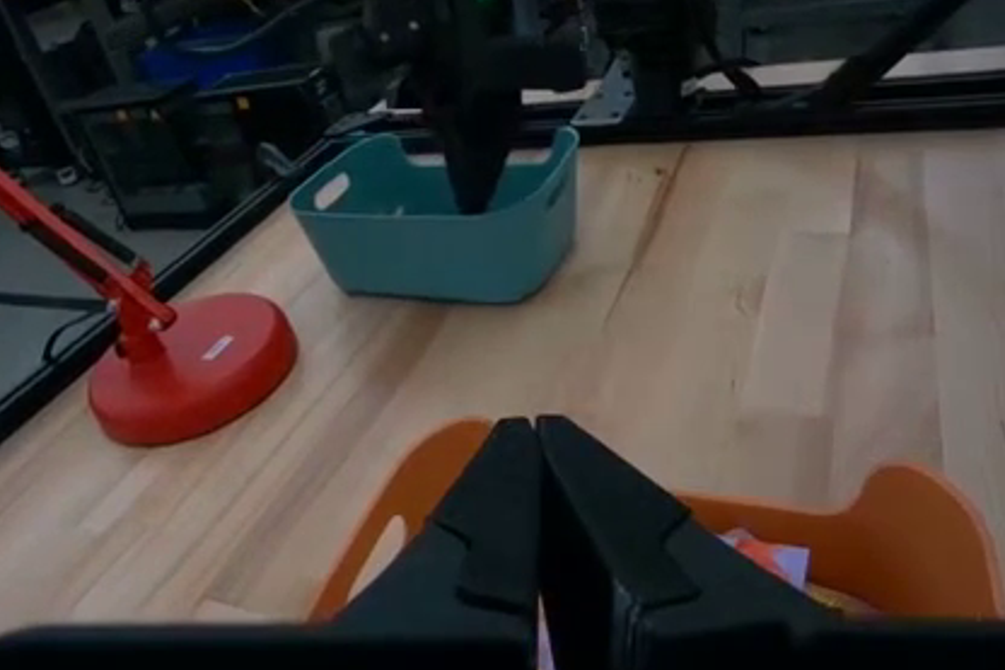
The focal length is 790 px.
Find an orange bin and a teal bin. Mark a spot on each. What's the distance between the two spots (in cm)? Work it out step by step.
Orange bin: pixel (904, 555), depth ≈ 26.7 cm
Teal bin: pixel (399, 247), depth ≈ 55.0 cm
Offset in the image plane ≈ 23.2 cm
Depth offset = 55.0 - 26.7 = 28.3 cm
Total distance = √(offset in the image plane² + depth offset²) = √(23.2² + 28.3²) = 36.6 cm
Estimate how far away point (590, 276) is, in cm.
55.6
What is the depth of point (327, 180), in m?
0.624
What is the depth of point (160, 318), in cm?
51.2
